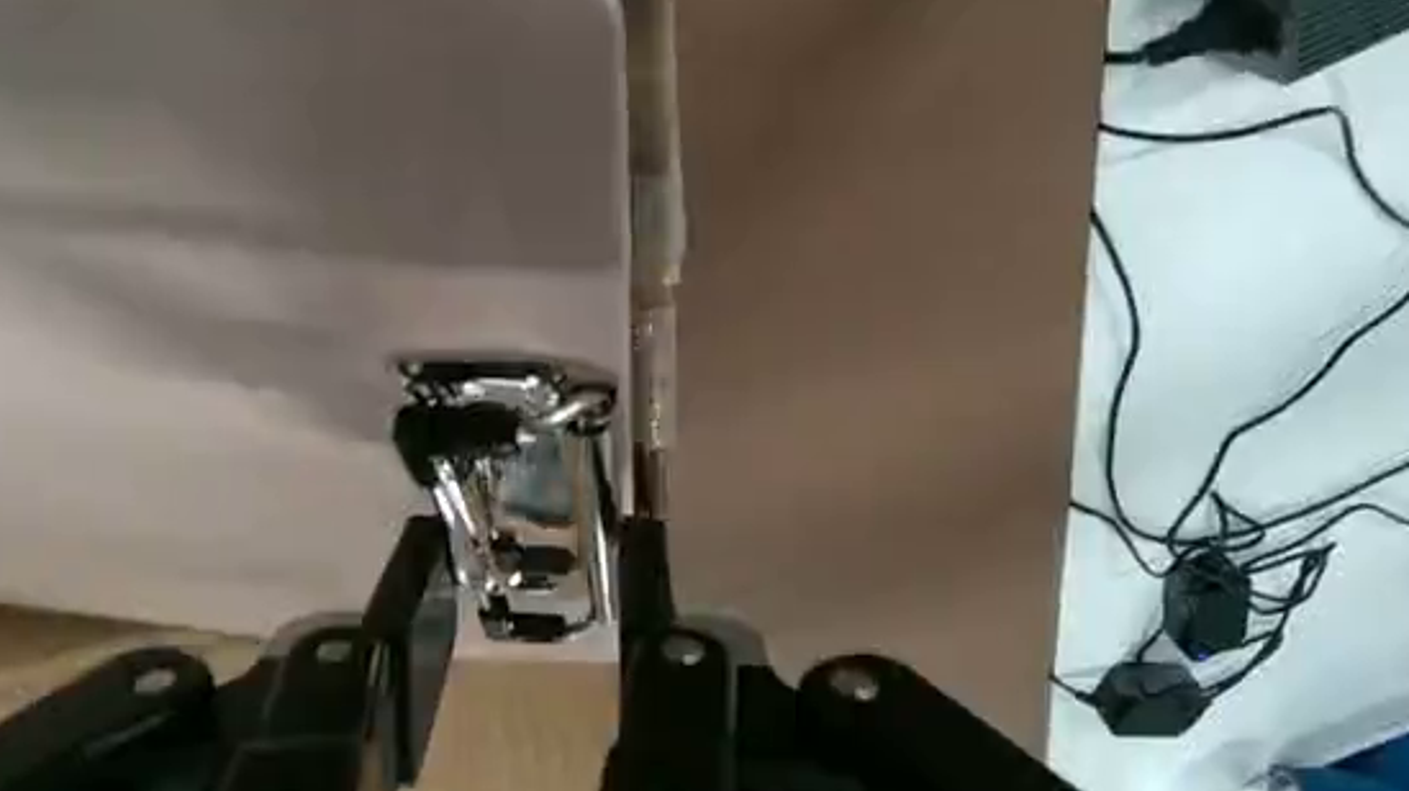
### What's the depth to the metal clip at <504, 437>?
about 5.4 inches

### For my lab report, what is the width of the metal clip at <504, 437>?
about 1.0 inches

